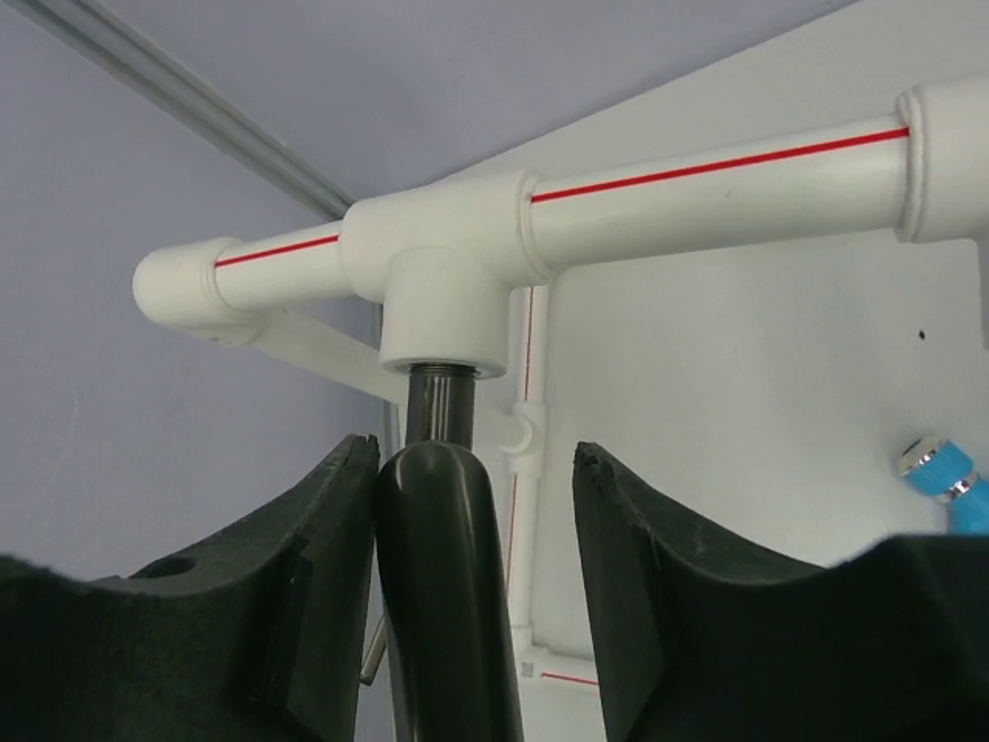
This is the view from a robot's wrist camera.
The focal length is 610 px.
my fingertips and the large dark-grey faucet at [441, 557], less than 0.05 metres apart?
Yes
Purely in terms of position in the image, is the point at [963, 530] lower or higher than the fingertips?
Lower
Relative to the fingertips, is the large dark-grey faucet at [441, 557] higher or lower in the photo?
Lower
